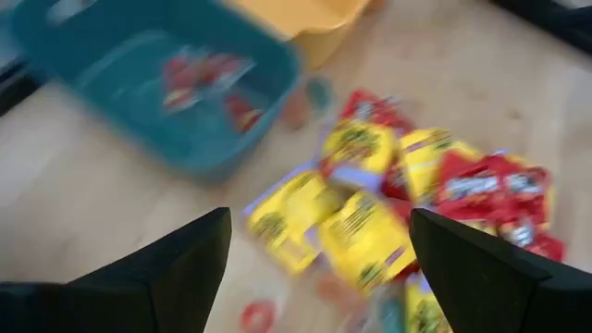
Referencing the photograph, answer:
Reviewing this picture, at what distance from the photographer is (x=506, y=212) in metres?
0.282

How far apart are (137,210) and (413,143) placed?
0.262 metres

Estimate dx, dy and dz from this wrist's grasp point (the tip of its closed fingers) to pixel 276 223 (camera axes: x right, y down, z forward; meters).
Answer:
(-0.030, 0.028, 0.154)

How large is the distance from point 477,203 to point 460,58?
25.4 cm

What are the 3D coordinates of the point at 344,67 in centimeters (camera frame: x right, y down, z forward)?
(5.7, -12.8, 37.3)

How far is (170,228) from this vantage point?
0.255m

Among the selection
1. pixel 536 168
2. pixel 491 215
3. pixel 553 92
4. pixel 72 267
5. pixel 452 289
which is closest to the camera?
pixel 452 289

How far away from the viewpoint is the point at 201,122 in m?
0.297

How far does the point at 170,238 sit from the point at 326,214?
204mm

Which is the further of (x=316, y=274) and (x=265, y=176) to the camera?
(x=265, y=176)

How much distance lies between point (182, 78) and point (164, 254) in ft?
0.884

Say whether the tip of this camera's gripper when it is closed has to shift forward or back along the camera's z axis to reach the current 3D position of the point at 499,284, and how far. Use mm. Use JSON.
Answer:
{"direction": "back", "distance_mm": 42}

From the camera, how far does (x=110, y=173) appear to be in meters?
0.264

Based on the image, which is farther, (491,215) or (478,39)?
(478,39)

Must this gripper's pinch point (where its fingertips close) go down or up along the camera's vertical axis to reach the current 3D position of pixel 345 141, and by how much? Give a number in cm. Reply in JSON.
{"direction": "up", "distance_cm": 4.7}

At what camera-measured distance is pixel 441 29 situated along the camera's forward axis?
0.446m

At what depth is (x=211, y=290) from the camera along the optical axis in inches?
3.51

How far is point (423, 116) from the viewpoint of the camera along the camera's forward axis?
0.366 metres

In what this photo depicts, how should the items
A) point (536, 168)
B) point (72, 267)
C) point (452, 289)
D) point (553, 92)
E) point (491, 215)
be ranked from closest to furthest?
point (452, 289), point (72, 267), point (491, 215), point (536, 168), point (553, 92)

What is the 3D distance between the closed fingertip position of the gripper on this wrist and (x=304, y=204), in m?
0.164

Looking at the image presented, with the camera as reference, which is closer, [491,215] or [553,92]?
[491,215]

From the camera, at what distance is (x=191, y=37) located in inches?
12.16

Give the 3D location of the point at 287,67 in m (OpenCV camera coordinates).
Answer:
(-0.010, -0.091, 0.265)

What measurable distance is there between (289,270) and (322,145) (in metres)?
0.131

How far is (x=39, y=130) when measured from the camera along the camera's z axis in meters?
0.266

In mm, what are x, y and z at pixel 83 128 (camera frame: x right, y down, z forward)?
(-200, -39, 276)

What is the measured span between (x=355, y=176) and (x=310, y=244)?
0.075 meters
